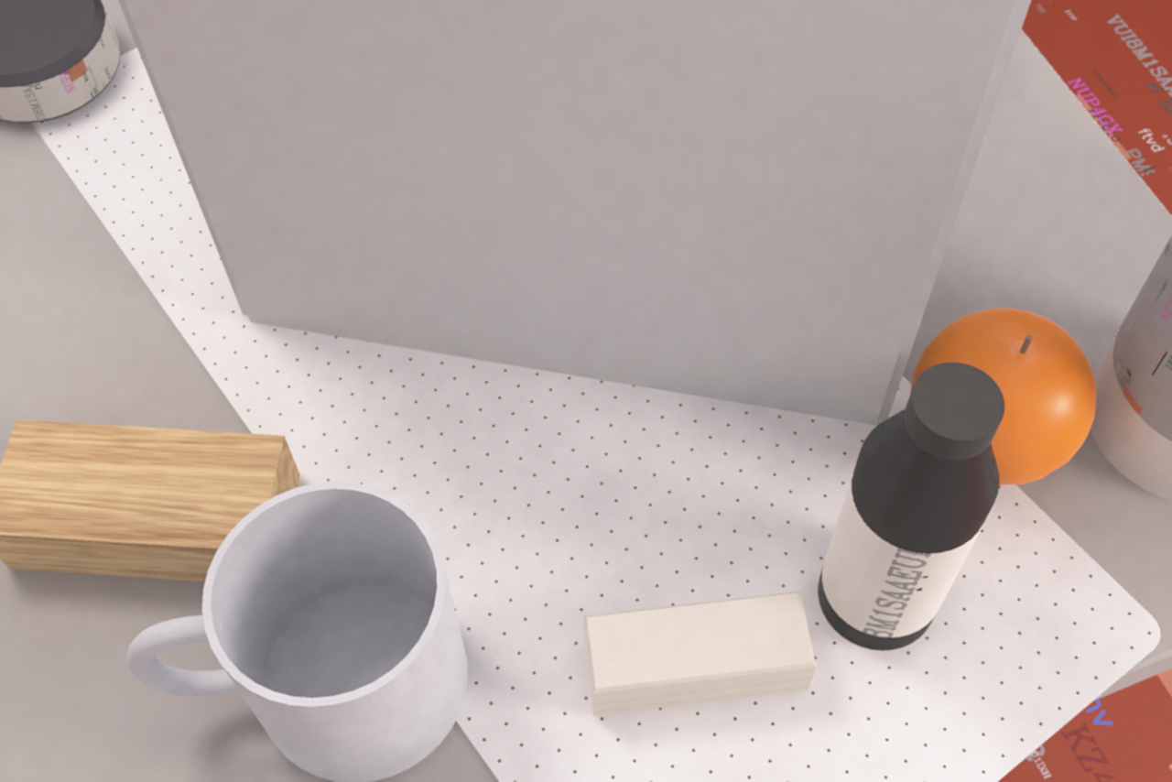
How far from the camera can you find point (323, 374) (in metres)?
0.637

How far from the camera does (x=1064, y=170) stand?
2.291 feet

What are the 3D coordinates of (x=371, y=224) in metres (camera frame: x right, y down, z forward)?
(-0.090, -0.069, 0.567)

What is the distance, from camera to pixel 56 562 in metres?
0.577

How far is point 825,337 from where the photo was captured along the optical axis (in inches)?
22.42

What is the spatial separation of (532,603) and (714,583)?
0.078 metres

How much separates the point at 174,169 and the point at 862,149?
39.0cm

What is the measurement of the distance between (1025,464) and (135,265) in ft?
1.411

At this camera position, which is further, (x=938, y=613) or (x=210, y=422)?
(x=210, y=422)

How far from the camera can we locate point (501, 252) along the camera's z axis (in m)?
0.565

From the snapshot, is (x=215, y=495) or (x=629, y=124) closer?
(x=629, y=124)

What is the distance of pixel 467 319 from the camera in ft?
2.011

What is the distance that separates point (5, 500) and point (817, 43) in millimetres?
375

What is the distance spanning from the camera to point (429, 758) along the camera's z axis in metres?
0.541

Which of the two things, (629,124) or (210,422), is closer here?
(629,124)

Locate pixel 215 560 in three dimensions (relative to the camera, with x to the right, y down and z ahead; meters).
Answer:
(-0.133, 0.061, 0.488)

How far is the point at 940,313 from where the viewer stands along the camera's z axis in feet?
2.140
